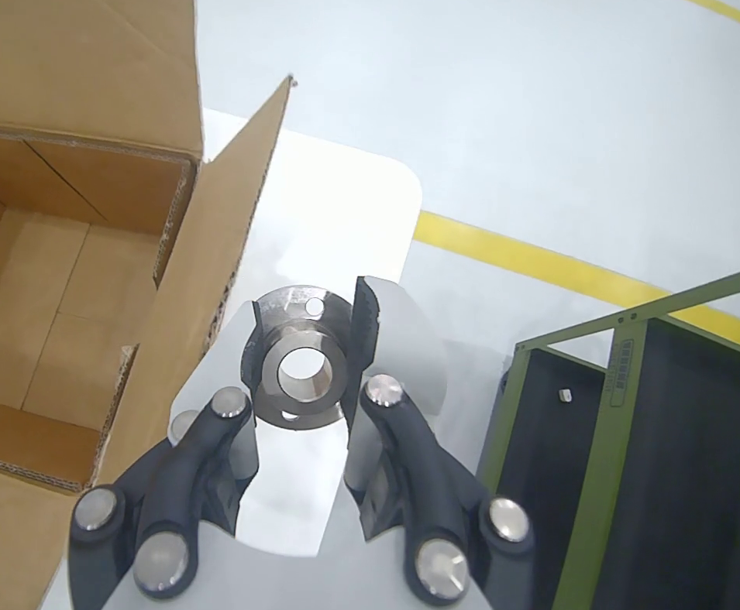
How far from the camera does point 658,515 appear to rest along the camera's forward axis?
59.0 cm

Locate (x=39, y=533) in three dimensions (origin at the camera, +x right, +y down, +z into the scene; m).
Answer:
(-0.184, 0.129, 0.170)

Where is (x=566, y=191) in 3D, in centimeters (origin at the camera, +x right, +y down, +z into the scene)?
(60.6, -35.6, 126.4)

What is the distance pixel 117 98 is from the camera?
0.229 meters

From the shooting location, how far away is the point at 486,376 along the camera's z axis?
1063mm

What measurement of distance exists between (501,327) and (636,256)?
0.523m

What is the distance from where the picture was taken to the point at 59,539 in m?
0.172

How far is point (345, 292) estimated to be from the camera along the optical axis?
41.4 centimetres

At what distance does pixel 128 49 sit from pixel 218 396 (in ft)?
0.834

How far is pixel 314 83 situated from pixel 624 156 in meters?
1.069

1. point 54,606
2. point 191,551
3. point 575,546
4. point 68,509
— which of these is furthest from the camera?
point 575,546

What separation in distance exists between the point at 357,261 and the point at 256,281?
4.59 inches

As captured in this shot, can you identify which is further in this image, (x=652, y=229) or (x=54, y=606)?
(x=652, y=229)

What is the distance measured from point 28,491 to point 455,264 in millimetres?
1069

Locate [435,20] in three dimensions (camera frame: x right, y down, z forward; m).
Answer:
(0.231, -1.029, 1.368)

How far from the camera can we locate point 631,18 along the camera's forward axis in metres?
1.541

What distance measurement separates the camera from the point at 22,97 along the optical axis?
226 mm

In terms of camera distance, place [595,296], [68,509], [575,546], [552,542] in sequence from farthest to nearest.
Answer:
[595,296] → [552,542] → [575,546] → [68,509]

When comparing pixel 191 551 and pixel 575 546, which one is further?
pixel 575 546

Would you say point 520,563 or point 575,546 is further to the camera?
point 575,546

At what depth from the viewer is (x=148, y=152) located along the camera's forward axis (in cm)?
25.3

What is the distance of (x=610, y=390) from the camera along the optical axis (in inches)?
25.50

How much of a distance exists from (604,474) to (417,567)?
2.183 feet
